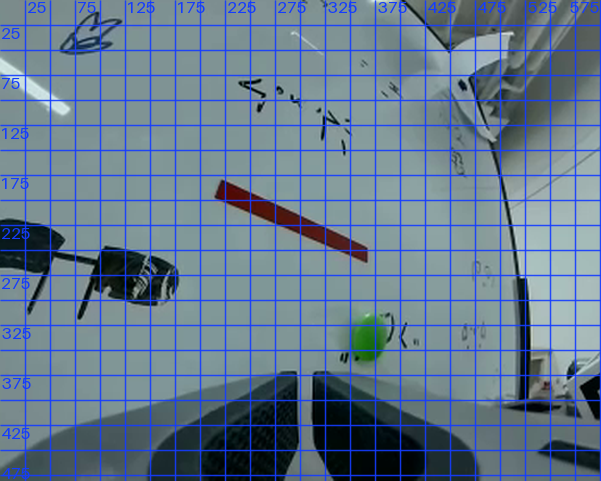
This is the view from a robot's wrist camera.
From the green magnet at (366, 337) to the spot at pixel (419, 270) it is 94 millimeters.
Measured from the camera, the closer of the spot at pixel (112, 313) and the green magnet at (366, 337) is the spot at pixel (112, 313).
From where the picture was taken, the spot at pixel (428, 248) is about 223 millimeters away.
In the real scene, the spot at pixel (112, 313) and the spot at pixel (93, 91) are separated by 99 millimeters, point to point.
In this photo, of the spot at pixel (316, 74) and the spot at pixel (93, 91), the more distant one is the spot at pixel (316, 74).
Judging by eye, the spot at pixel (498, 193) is 456 millimeters from the camera.
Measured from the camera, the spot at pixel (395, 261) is 188 millimeters away.
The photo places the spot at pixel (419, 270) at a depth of 207 millimeters.
